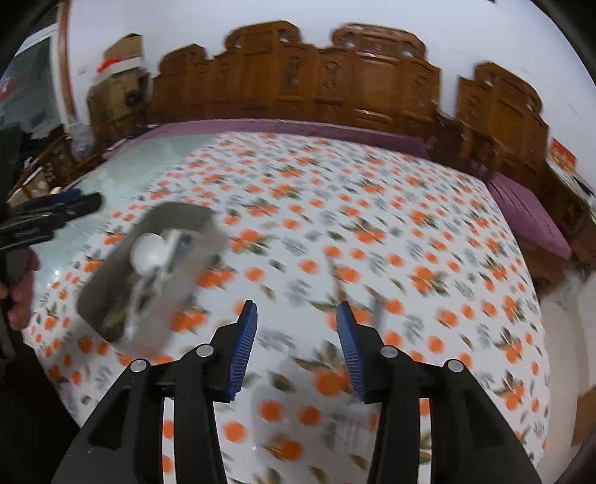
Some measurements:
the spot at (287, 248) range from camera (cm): 30.6
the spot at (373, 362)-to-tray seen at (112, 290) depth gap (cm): 16.7
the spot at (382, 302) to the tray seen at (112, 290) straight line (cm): 35.1
